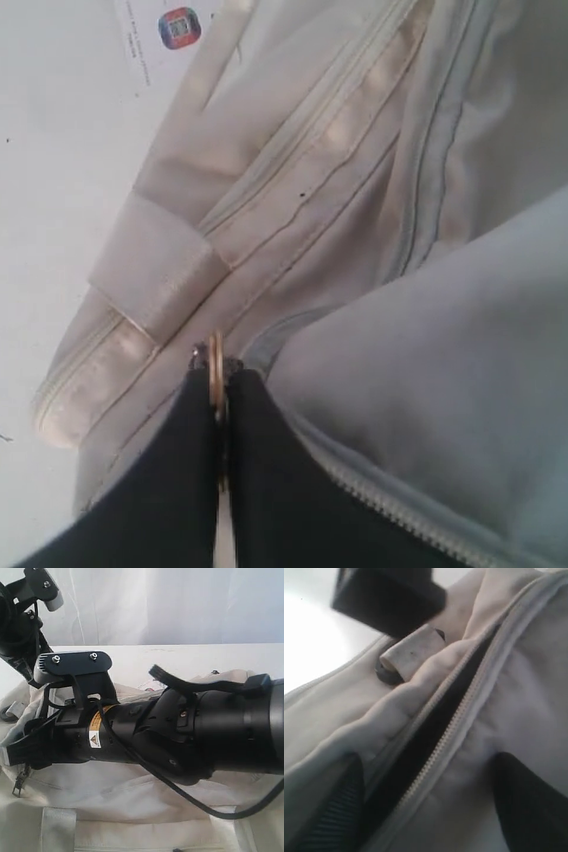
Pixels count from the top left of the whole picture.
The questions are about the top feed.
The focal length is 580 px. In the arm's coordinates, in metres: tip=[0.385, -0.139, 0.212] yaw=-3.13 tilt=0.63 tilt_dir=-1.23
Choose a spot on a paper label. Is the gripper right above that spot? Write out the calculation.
Paper label: at (179, 26)
Going straight down, the gripper lands at: (301, 405)
Gap right in the image ≈ -0.067 m
Gap up in the image ≈ 0.224 m
Image right, in the arm's axes = (cos(yaw), sin(yaw)) = (cos(-3.13), sin(-3.13)) = (-1.000, -0.012)
Image up, in the arm's axes = (-sin(yaw), cos(yaw)) = (0.012, -1.000)
Move = gap right × image right + gap up × image up = -0.067 × (-1.000, -0.012) + 0.224 × (0.012, -1.000) = (0.070, -0.223) m
Target = tip + move = (0.385, -0.139) + (0.070, -0.223) = (0.455, -0.362) m
Distance to move = √(0.070² + (-0.223)²) = 0.234 m
Lined up (within 0.02 m)? 0.234 ≥ 0.02, so no
